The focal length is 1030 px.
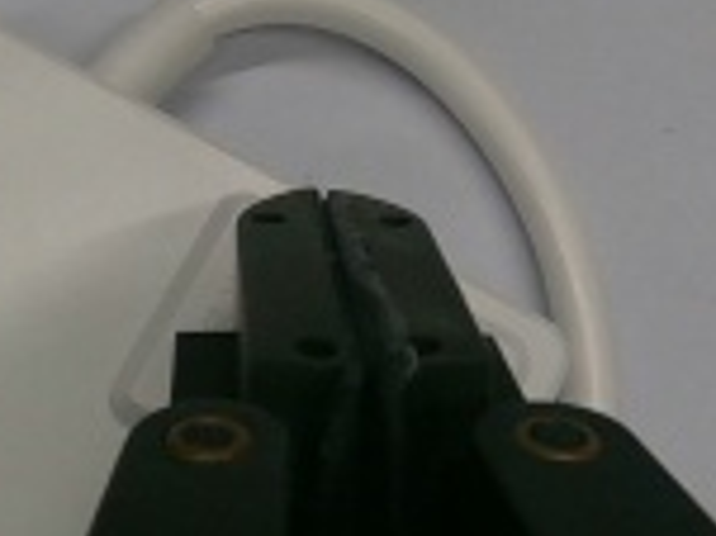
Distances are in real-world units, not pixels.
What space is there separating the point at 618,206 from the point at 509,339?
2.28 inches

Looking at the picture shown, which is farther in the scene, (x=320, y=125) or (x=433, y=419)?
(x=320, y=125)

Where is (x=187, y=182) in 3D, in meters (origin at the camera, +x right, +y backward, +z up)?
(-0.020, -0.115, 0.010)

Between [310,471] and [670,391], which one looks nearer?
[310,471]

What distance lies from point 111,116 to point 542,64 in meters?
0.07

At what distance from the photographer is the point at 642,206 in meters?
0.15

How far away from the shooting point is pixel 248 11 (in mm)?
142

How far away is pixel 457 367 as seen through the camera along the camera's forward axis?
80 millimetres

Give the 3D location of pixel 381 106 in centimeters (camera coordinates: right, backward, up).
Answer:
(0.3, -15.0, 2.3)

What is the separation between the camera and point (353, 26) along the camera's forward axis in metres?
0.15

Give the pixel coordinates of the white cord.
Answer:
[481, 120]

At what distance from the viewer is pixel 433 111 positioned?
0.15m

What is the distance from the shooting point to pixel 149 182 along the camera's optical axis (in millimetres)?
114

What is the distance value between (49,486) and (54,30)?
7.1cm

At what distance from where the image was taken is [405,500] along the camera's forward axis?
8.0 centimetres

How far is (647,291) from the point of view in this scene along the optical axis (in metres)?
0.15

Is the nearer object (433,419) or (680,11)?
(433,419)

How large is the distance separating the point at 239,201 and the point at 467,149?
0.151ft

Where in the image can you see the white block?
[182, 315]
